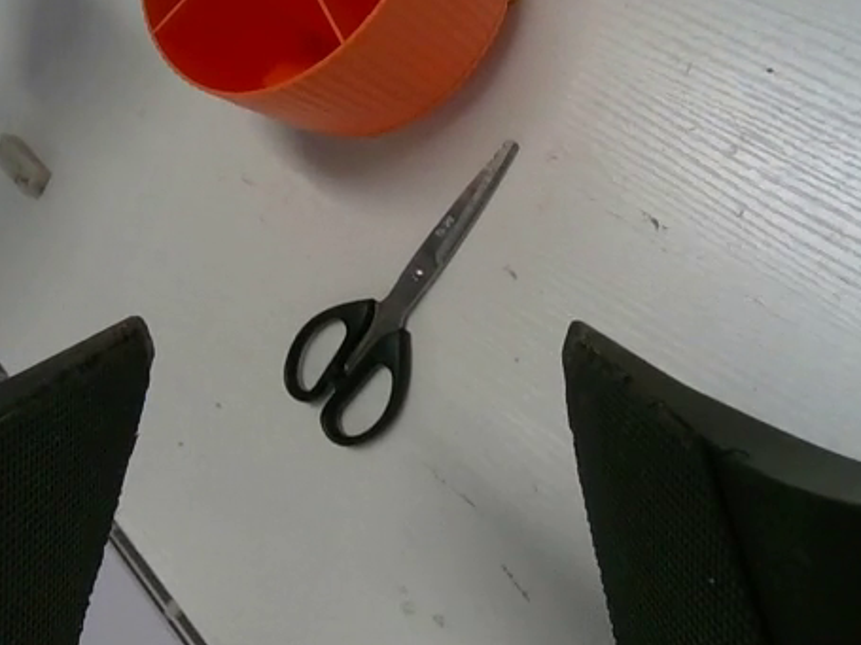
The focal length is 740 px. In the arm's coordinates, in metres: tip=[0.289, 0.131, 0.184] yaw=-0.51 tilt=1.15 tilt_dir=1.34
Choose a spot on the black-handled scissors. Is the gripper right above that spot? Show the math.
Black-handled scissors: at (375, 345)
Going straight down, the gripper lands at: (592, 364)
Gap right in the picture ≈ -0.099 m
Gap up in the picture ≈ 0.010 m
Picture right, in the arm's axes = (cos(yaw), sin(yaw)) = (cos(-0.51), sin(-0.51)) = (0.873, -0.488)
Picture up, in the arm's axes = (-sin(yaw), cos(yaw)) = (0.488, 0.873)
Move = gap right × picture right + gap up × picture up = -0.099 × (0.873, -0.488) + 0.010 × (0.488, 0.873) = (-0.082, 0.057) m
Target = tip + move = (0.289, 0.131) + (-0.082, 0.057) = (0.207, 0.188) m
Length of the move = √((-0.082)² + 0.057²) = 0.100 m
Lined up (within 0.02 m)? 0.100 ≥ 0.02, so no
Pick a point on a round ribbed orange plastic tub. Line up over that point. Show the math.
Round ribbed orange plastic tub: at (275, 6)
Going straight down, the gripper lands at: (592, 364)
Gap right in the picture ≈ -0.098 m
Gap up in the picture ≈ 0.141 m
Picture right, in the arm's axes = (cos(yaw), sin(yaw)) = (cos(-0.51), sin(-0.51)) = (0.873, -0.488)
Picture up, in the arm's axes = (-sin(yaw), cos(yaw)) = (0.488, 0.873)
Move = gap right × picture right + gap up × picture up = -0.098 × (0.873, -0.488) + 0.141 × (0.488, 0.873) = (-0.017, 0.171) m
Target = tip + move = (0.289, 0.131) + (-0.017, 0.171) = (0.272, 0.302) m
Length of the move = √((-0.017)² + 0.171²) = 0.172 m
Already lined up (within 0.02 m)? 0.172 ≥ 0.02, so no
